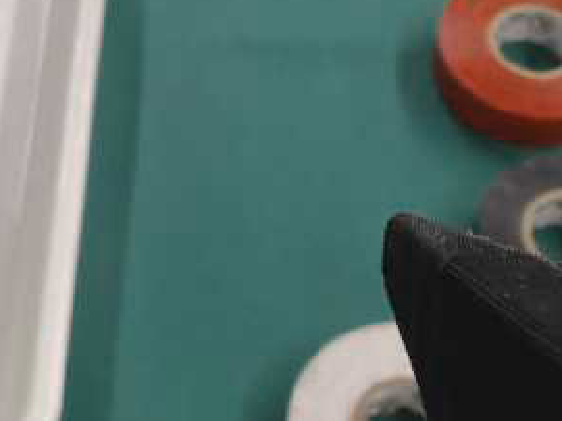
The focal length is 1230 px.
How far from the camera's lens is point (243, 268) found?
0.445 m

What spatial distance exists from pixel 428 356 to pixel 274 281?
0.959ft

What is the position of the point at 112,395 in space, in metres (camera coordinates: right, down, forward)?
(-0.057, 0.063, 0.415)

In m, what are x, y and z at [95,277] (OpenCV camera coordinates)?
(-0.067, 0.024, 0.438)

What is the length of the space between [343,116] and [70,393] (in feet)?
0.510

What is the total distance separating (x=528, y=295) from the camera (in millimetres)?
127

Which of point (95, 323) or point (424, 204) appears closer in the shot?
point (95, 323)

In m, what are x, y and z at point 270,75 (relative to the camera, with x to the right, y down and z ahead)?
(-0.004, -0.054, 0.493)

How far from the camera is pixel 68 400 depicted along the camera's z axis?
0.412 metres

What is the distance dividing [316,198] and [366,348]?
7.4 cm

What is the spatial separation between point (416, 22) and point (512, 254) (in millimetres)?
379

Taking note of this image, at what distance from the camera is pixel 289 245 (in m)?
0.451

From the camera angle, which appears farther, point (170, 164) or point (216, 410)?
point (170, 164)

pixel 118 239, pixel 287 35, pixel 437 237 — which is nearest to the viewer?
pixel 437 237

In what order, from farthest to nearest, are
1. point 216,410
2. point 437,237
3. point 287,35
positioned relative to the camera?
point 287,35
point 216,410
point 437,237

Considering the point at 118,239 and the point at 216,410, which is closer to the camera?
the point at 216,410

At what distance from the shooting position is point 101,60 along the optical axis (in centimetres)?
49.1

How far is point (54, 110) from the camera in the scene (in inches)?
18.07

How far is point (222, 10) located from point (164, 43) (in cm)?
3.0

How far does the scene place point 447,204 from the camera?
18.34 inches

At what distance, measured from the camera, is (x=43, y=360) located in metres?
0.380

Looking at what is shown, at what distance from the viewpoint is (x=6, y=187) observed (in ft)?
1.493

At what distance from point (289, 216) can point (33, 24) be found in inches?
5.43
